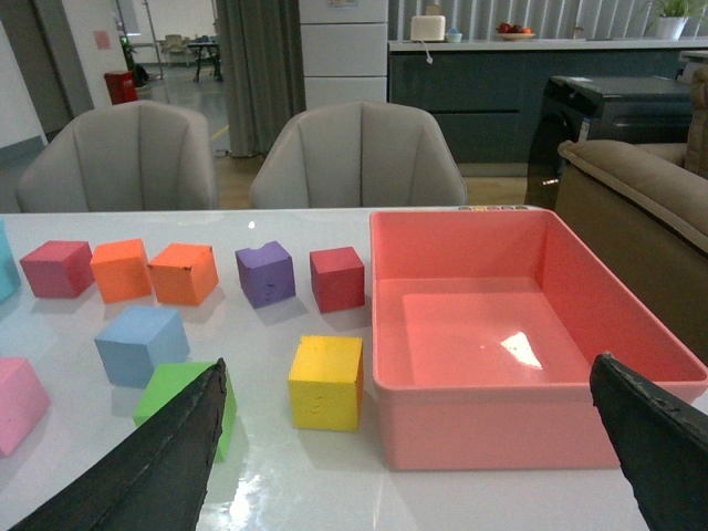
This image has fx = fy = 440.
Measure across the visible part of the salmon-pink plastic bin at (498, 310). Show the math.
True size ≈ 29.2 cm
Opposite edges: (373, 340), (675, 338)
Apparent size = √((675 − 373)² + (340 − 338)²) = 302 px
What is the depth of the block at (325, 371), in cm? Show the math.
True size ≈ 8.4 cm
Opposite edges: (325, 336), (325, 428)
Apparent size = 428 − 336 = 92 px
Distance = focal length × true size ÷ apparent size = 440 × 8.4 ÷ 92 = 40.2 cm
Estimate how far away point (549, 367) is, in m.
0.472
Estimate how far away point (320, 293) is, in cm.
55.9
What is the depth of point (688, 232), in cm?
104.2
